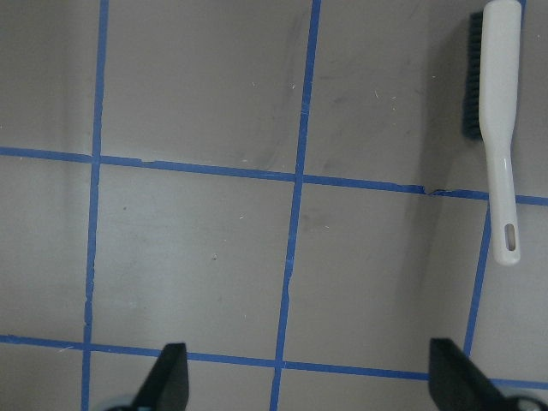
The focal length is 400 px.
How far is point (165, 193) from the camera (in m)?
0.481
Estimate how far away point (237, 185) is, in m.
0.481
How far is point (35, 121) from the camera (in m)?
0.470
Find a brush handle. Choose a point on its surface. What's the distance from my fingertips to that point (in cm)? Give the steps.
Where the fingertips would meet: pixel (305, 350), depth ≈ 16.0 cm
Brush handle: pixel (505, 231), depth ≈ 40.4 cm
Forward = object depth - fingertip depth = 40.4 - 16.0 = 24.4 cm
Right of the fingertips ≈ 22.3 cm
Down from the fingertips ≈ -3.3 cm
Straight-line distance = √(forward² + right² + down²) = √(24.4² + 22.3² + (-3.3)²) = 33.2 cm
